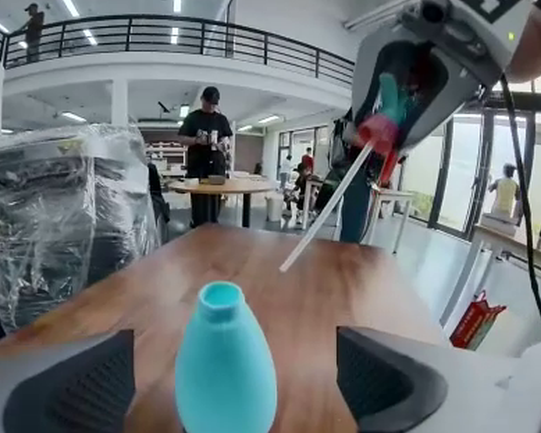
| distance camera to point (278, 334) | 0.25 m |
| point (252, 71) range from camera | 3.23 m |
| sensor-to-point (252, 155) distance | 5.26 m |
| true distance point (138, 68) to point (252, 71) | 1.86 m |
